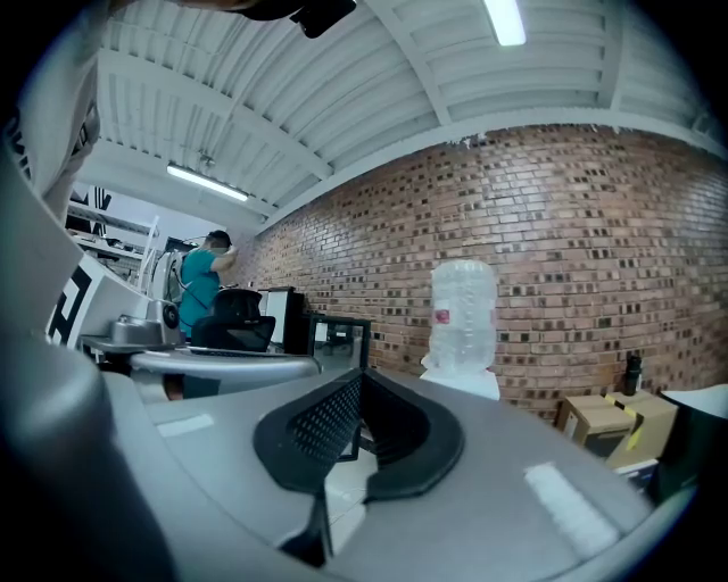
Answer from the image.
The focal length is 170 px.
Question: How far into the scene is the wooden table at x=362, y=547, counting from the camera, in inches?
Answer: No wooden table visible.

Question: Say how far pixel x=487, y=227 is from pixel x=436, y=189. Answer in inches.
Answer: 18.0 inches.

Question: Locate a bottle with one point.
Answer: x=463, y=318

